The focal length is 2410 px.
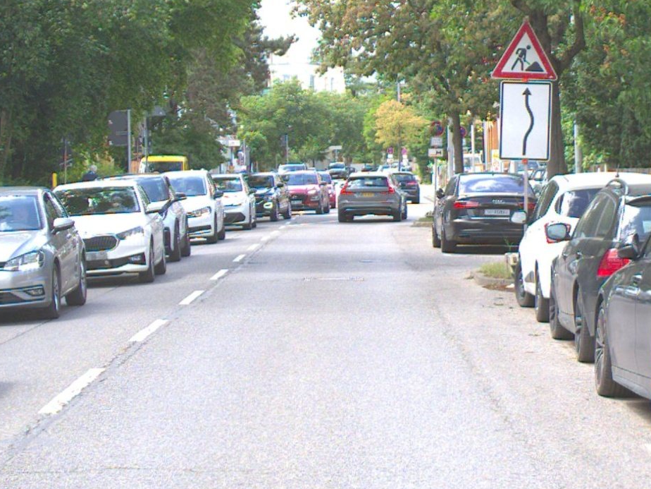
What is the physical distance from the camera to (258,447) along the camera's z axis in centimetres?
1312

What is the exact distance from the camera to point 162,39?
70.3 meters

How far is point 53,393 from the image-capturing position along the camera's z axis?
54.4 feet

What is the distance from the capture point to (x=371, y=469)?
12.3 metres

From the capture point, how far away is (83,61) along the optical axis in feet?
217

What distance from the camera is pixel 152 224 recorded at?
33296 mm

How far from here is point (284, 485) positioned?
11.7 m

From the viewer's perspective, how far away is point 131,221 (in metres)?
33.3

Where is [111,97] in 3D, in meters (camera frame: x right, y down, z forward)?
(-6.28, -4.26, 70.70)

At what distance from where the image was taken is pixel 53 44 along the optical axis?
62.1m

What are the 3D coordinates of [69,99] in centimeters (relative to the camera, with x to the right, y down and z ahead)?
(-711, -399, 6704)
